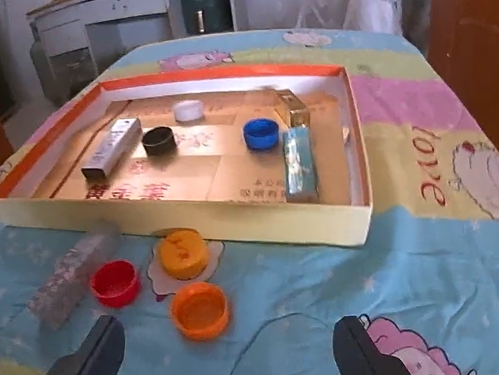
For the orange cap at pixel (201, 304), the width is 0.031 m.
